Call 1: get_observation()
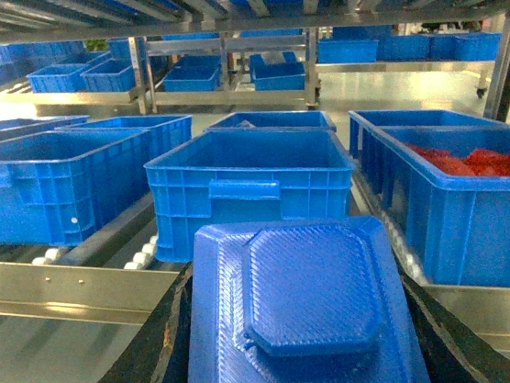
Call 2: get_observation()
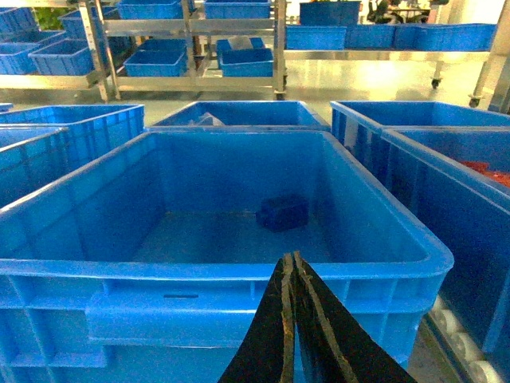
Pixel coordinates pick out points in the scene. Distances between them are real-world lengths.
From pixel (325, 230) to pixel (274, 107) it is 0.58 metres.
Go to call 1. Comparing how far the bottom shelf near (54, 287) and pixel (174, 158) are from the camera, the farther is pixel (174, 158).
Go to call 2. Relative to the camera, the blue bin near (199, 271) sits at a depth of 0.17 metres.
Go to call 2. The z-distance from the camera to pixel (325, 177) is 0.49 metres.
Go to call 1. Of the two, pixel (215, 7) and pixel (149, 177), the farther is pixel (215, 7).
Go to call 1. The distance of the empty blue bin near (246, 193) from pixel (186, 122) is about 0.89 metres.
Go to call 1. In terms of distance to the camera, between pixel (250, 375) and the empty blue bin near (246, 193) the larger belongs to the empty blue bin near (246, 193).
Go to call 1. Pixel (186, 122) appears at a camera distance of 1.34 metres.
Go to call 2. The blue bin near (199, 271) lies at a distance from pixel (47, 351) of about 0.12 metres.
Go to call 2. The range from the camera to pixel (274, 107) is 0.97 metres.
